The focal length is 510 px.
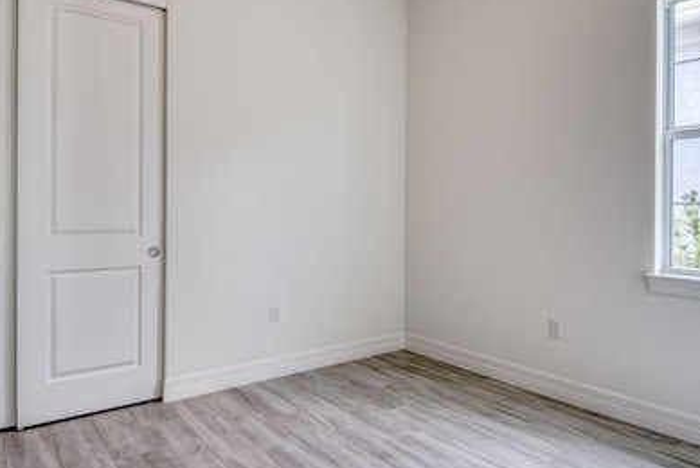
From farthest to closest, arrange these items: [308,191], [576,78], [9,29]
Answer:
[308,191]
[576,78]
[9,29]

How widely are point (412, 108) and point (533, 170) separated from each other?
48.8 inches

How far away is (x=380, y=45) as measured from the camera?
403 cm

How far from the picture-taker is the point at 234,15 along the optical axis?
10.6ft

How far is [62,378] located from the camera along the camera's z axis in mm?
2775

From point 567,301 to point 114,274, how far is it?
2.71 meters

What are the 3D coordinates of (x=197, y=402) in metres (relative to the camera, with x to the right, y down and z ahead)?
(-0.92, 1.00, 3.10)

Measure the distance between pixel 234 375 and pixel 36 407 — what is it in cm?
111

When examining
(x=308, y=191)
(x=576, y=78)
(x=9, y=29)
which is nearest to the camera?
(x=9, y=29)

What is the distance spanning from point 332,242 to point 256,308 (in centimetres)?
77

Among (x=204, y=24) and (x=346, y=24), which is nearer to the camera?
(x=204, y=24)

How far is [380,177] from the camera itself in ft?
13.5

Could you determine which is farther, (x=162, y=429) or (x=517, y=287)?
(x=517, y=287)

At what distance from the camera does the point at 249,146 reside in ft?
11.0

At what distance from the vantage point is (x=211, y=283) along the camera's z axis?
3246 mm

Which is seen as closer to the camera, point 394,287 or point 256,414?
point 256,414

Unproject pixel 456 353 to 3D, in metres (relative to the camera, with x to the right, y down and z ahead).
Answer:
(0.78, 0.88, 3.86)

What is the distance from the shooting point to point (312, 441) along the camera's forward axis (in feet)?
8.60

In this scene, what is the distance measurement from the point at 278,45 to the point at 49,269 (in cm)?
199

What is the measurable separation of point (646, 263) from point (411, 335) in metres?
1.92

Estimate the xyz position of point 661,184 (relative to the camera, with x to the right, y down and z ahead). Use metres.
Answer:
(1.69, -0.28, 2.81)

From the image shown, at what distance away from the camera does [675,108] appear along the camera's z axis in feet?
9.17

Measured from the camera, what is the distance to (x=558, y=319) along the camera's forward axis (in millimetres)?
3240
